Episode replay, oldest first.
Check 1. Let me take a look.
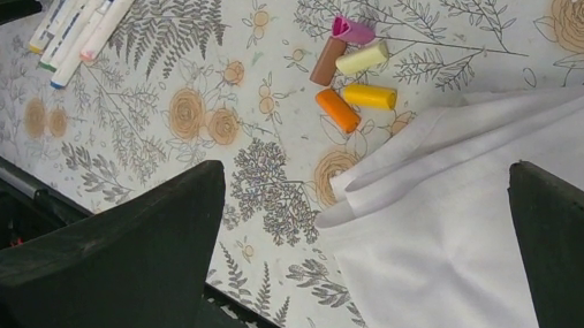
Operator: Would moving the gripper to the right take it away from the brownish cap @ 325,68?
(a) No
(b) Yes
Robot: b
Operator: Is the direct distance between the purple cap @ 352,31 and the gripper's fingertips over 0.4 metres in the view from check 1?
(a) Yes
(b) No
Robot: b
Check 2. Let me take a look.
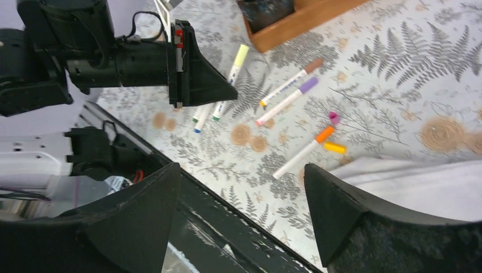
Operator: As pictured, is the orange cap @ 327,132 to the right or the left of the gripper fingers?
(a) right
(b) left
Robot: a
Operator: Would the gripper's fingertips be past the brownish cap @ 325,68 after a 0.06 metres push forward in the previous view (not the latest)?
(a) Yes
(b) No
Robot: b
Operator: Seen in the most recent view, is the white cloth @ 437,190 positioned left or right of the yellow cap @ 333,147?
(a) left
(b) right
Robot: b
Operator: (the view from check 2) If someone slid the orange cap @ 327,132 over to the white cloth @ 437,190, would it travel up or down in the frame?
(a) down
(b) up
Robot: a
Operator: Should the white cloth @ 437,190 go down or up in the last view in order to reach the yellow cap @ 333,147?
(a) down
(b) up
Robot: b
